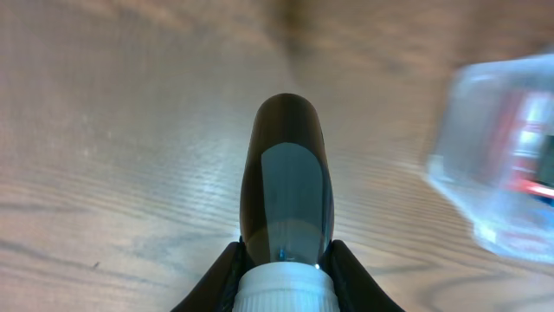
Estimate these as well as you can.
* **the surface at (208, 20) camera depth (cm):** 22.9
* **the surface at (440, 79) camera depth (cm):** 24.7
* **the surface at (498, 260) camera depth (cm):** 30.4
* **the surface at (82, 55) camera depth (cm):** 23.4
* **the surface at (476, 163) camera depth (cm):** 27.0
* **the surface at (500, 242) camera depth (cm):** 29.7
